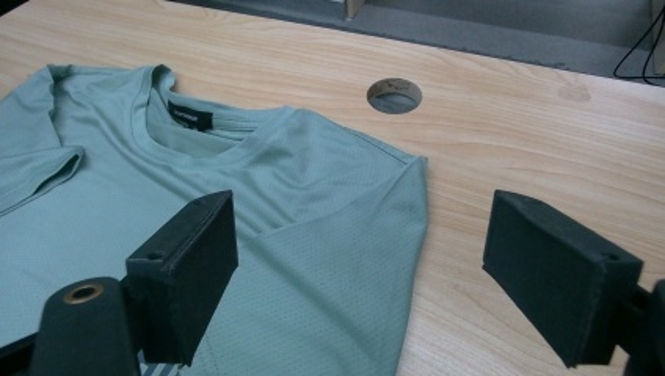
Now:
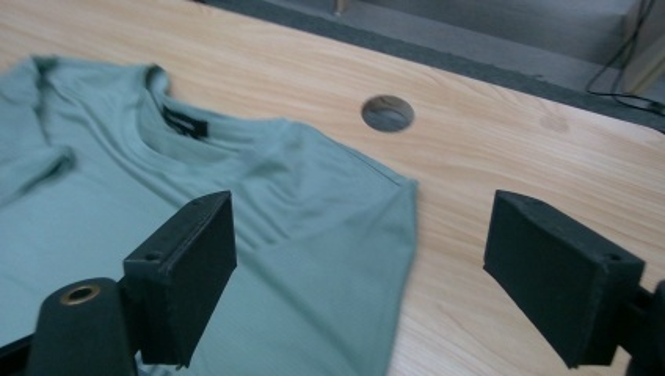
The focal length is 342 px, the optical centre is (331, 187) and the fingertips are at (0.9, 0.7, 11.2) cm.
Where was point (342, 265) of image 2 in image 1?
[349, 246]
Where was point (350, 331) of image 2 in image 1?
[360, 313]
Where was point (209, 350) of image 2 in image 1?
[214, 335]
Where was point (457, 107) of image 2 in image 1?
[467, 84]
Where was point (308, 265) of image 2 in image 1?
[314, 248]
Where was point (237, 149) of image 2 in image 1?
[241, 138]
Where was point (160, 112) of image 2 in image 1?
[167, 108]
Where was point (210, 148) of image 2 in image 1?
[215, 138]
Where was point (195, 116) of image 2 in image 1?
[199, 108]
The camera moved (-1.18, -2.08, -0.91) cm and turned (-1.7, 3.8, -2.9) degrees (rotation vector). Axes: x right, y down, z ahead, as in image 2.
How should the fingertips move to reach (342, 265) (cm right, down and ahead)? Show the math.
Match in image 1: (349, 246)
Lens distortion: small
Without the rotation = (349, 246) rotated by (1.7, -3.8, 2.9) degrees = (324, 236)
Disparity in y = 236 - 265 = -29 px
Pixels from centre = 236 - 187 = 49 px
Depth = (focal length * move down - pixels from centre * move ahead) / disparity = (342 * (-2.08) - 49 * (-0.91)) / (-29) = (-711.36 - (-44.59)) / (-29) = -666.77 / (-29) = 23.0 cm
Right of the camera = (x - centre x) * depth / focal length = (342 - 331) * 23.0 / 342 = 0.7 cm
Down from the camera = (y - centre y) * depth / focal length = (265 - 187) * 23.0 / 342 = 5.2 cm
From the fingertips = (right, down, depth) - fingertips = (0.7, 5.2, 23.0) - (0.9, 0.7, 11.2) = (-0.2, 4.5, 11.8) cm
Is that point where the fingertips would close? no
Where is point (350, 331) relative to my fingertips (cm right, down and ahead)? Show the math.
Match in image 1: (360, 313)
Lens distortion: small
Without the rotation = (360, 313) rotated by (1.7, -3.8, 2.9) degrees = (331, 302)
Disparity in y = 302 - 331 = -29 px
Pixels from centre = 302 - 187 = 115 px
Depth = (focal length * move down - pixels from centre * move ahead) / disparity = (342 * (-2.08) - 115 * (-0.91)) / (-29) = (-711.36 - (-104.65)) / (-29) = -606.71 / (-29) = 20.9 cm
Right of the camera = (x - centre x) * depth / focal length = (350 - 331) * 20.9 / 342 = 1.2 cm
Down from the camera = (y - centre y) * depth / focal length = (331 - 187) * 20.9 / 342 = 8.8 cm
From the fingertips = (right, down, depth) - fingertips = (1.2, 8.8, 20.9) - (0.9, 0.7, 11.2) = (0.3, 8.1, 9.7) cm
Is that point where the fingertips would close? no
